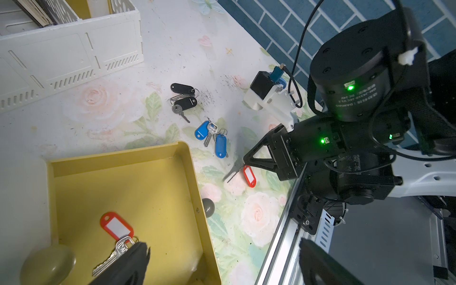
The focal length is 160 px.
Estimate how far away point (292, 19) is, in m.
0.442
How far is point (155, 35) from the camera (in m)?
0.347
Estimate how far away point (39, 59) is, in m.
0.203
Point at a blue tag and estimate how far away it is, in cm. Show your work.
Pixel: (220, 139)
Edges: (220, 134), (220, 158)
Apparent size = 158 - 134 = 24 px
True size: about 4.6 cm
Depth = focal length * true size / apparent size = 160 * 4.6 / 24 = 30.7 cm
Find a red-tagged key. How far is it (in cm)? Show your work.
Pixel: (113, 224)
Edges: (103, 214), (126, 236)
Apparent size = sqrt((126 - 103)^2 + (236 - 214)^2) = 32 px
True size: about 4.2 cm
Depth = focal length * true size / apparent size = 160 * 4.2 / 32 = 21.0 cm
